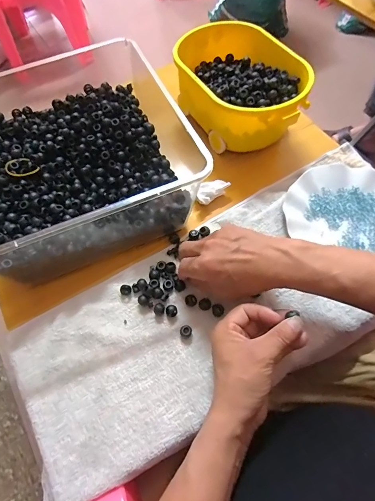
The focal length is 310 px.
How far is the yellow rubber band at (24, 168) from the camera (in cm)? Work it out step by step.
Opposite edges: (5, 172), (39, 166)
Physical span ≈ 4.9 cm
Span in pixels = √((39 - 5)² + (172 - 166)²) = 35 px
Distance = focal length × physical span / span in pixels = 310 × 4.9 / 35 = 43.4 cm
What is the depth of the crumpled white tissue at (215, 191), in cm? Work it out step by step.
Opposite edges: (198, 202), (229, 182)
Physical span ≈ 5.7 cm
Span in pixels = √((229 - 198)² + (202 - 182)²) = 37 px
Distance = focal length × physical span / span in pixels = 310 × 5.7 / 37 = 47.8 cm
